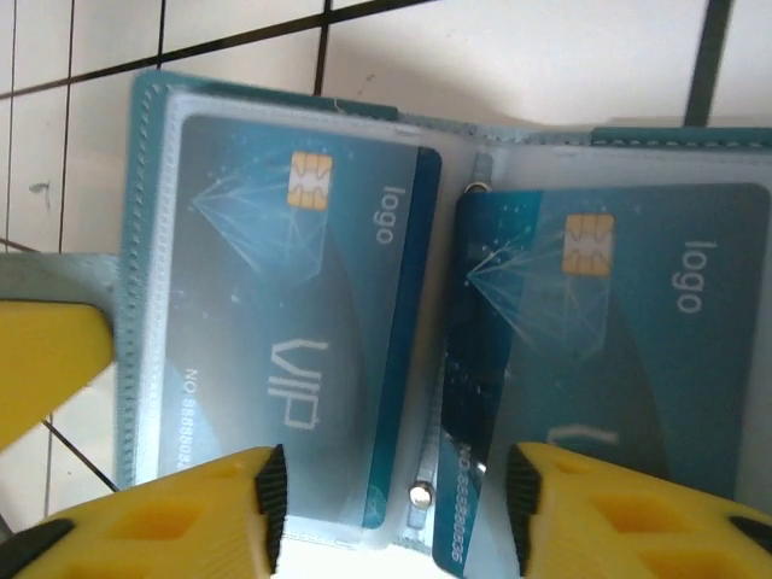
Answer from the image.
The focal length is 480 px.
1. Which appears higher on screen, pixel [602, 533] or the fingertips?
the fingertips
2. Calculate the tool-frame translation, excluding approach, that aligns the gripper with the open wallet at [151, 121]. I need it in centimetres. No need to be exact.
left 5cm, then up 6cm
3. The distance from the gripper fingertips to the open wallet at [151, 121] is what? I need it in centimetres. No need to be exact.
9cm
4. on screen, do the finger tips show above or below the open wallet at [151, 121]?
below
